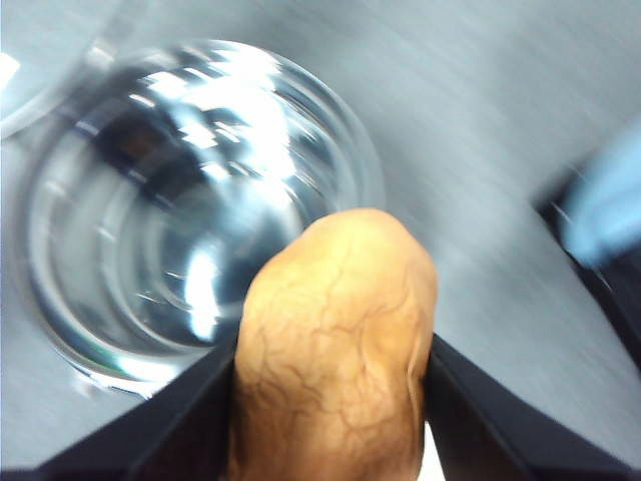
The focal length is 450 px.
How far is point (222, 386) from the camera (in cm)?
9.9
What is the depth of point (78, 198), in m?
0.35
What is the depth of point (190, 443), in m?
0.08
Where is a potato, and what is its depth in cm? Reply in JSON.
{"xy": [335, 340], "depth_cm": 9.4}
